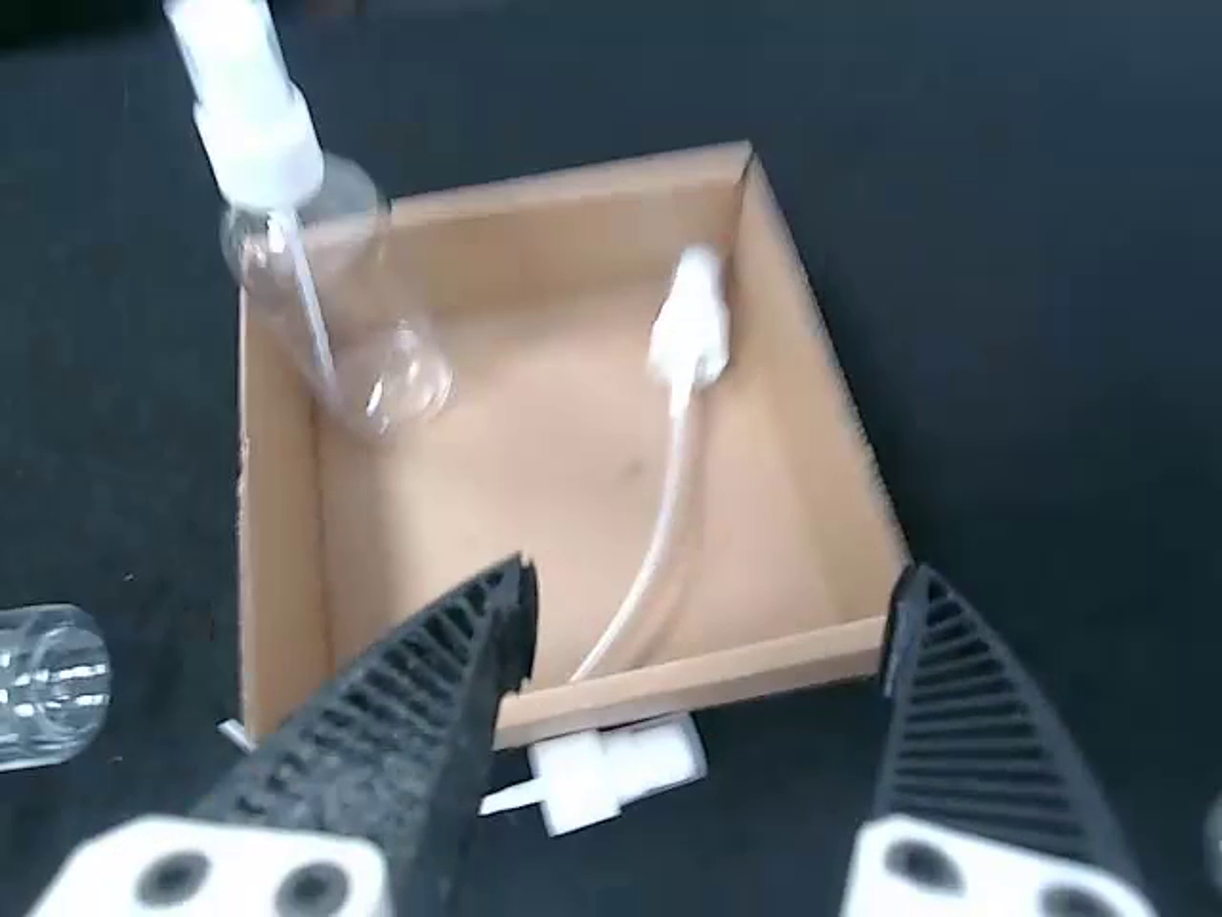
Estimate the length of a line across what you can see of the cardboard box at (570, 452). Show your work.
Physical size ≈ 15.5 cm
Edges: (242, 509), (850, 404)
Apparent size = sqrt((850 - 242)^2 + (509 - 404)^2) = 617 px
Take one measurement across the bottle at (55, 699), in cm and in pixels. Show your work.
Physical size ≈ 4.2 cm
Edges: (55, 606), (55, 761)
Apparent size = 761 - 606 = 155 px
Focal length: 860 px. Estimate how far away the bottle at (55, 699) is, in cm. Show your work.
Depth = focal length * physical size / apparent size = 860 * 4.2 / 155 = 23.3 cm
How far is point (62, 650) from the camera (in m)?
0.242
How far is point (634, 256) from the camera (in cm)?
28.4
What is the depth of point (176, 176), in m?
0.319
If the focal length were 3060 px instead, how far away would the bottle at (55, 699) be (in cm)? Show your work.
Depth = focal length * physical size / apparent size = 3060 * 4.2 / 155 = 82.9 cm
